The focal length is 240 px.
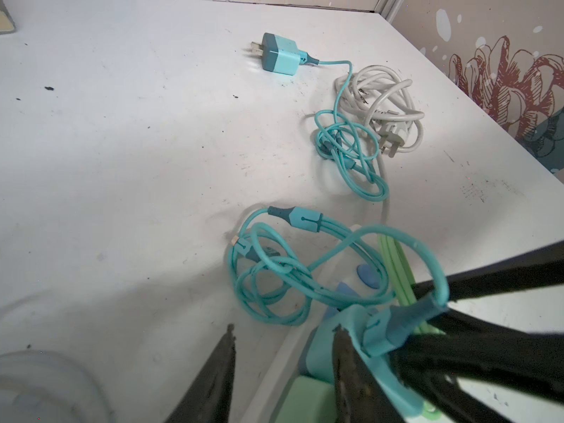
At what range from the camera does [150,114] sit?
0.22 meters

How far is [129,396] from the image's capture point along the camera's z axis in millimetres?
129

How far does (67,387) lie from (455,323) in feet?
0.64

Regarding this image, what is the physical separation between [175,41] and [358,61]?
29.1cm

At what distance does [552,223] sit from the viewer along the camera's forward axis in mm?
336

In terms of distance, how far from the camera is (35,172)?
167 mm

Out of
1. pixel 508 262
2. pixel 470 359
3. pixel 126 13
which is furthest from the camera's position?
pixel 126 13

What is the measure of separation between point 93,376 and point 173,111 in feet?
0.66

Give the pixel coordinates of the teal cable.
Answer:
[306,219]

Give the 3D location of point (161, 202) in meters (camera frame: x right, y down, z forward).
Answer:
(-0.093, -0.007, 0.184)

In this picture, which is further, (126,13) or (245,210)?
(126,13)

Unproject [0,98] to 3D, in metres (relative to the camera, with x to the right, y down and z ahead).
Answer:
(-0.221, -0.083, 0.185)

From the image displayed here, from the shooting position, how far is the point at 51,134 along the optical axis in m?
0.18

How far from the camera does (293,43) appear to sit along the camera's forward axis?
0.31 meters

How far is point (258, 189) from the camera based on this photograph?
0.22 metres

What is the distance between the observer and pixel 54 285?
141mm

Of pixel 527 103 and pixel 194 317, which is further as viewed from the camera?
pixel 527 103

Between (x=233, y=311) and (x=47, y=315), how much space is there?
103 millimetres
